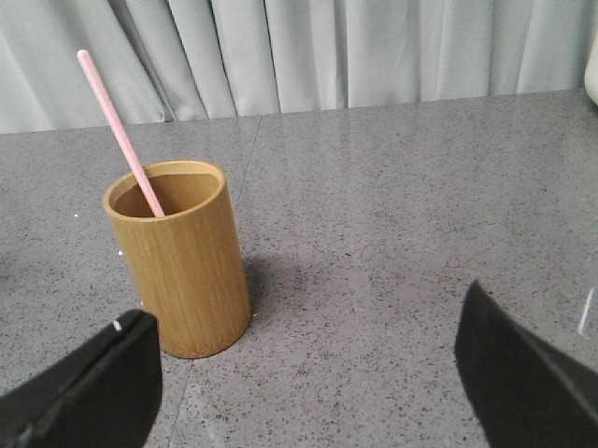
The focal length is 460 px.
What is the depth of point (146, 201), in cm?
34.7
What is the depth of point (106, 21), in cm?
65.9
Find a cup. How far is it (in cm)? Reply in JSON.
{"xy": [183, 254], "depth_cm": 29.9}
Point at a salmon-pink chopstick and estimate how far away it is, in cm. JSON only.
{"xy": [84, 56], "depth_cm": 31.3}
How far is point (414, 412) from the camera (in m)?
0.302
